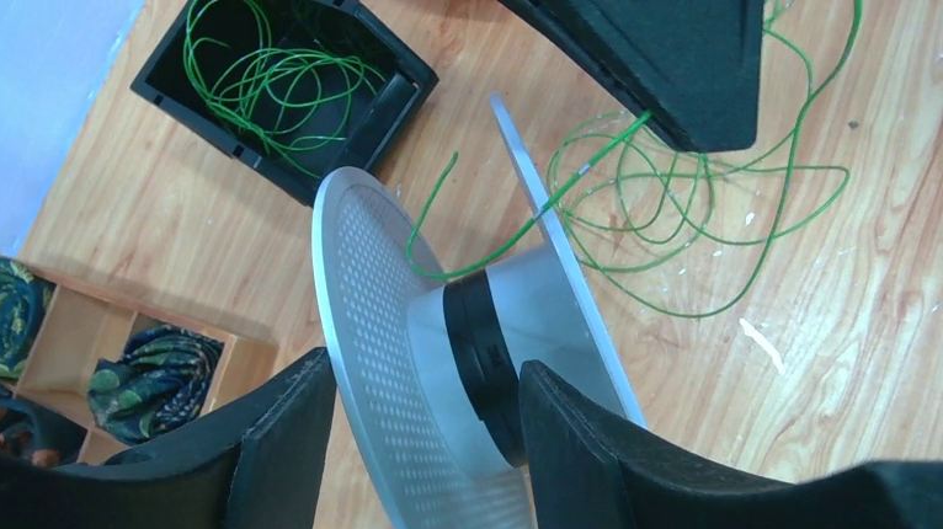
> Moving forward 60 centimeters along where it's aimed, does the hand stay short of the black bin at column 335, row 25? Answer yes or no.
No
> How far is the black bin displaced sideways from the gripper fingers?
Left 6.8 centimeters
